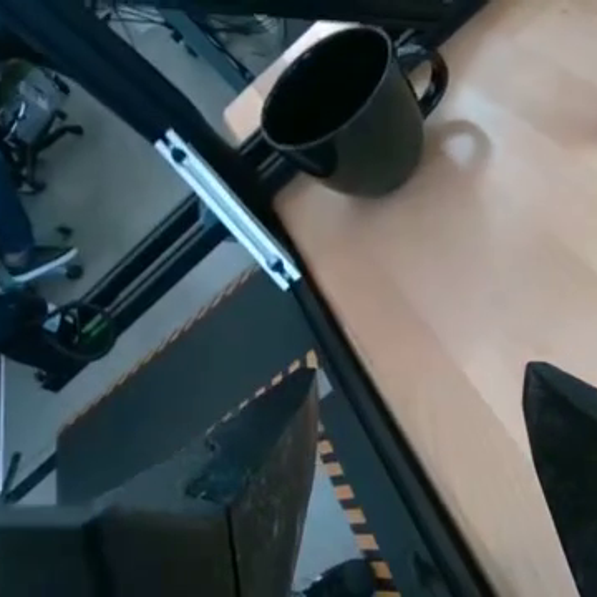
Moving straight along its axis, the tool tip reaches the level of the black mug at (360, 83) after 35 cm.
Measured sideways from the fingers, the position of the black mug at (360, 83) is 2 cm to the left.
